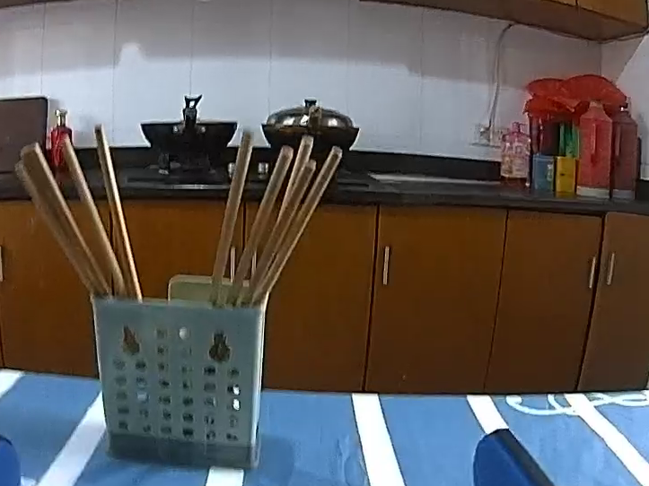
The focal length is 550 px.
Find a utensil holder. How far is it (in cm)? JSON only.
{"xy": [178, 363], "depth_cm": 41.6}
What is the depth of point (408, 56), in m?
1.950
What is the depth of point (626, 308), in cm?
161.0
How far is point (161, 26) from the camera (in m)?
1.915
